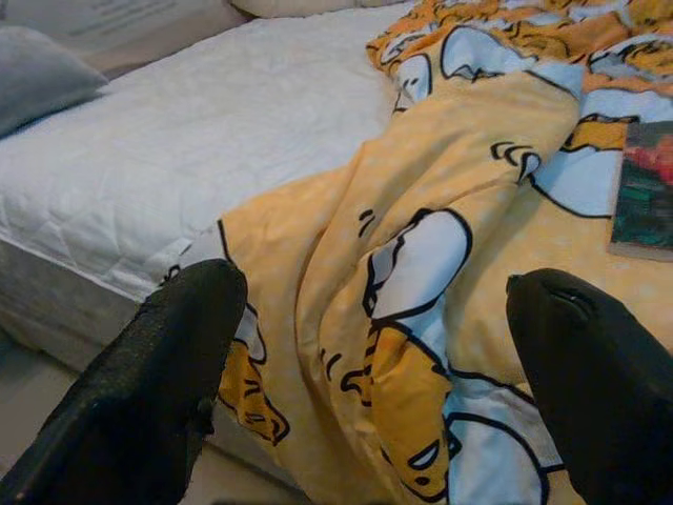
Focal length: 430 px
**How far is the surface at (x=450, y=427) located from the surface at (x=471, y=376)? Measure in centimetres.**
4.7

**How far away does the surface at (x=559, y=380) sit from the point where this was shot? Measure in centimetres.**
8.0

**How far off is the surface at (x=450, y=427) from whoever took this picture? Measure in centimetres.**
34.5

**The surface at (x=471, y=376) or the surface at (x=335, y=57), farther from camera?**
surface at (x=335, y=57)

**For this image, is the camera closer to the surface at (x=433, y=100) or not, when compared with the surface at (x=224, y=189)?**
Yes

**If I'm looking through this camera, how far away is the surface at (x=114, y=113)? Measure in centimetres.**
91.8

**What's the spatial distance between the surface at (x=114, y=113) and the surface at (x=335, y=57)? Measure in centimetres.**
49.2

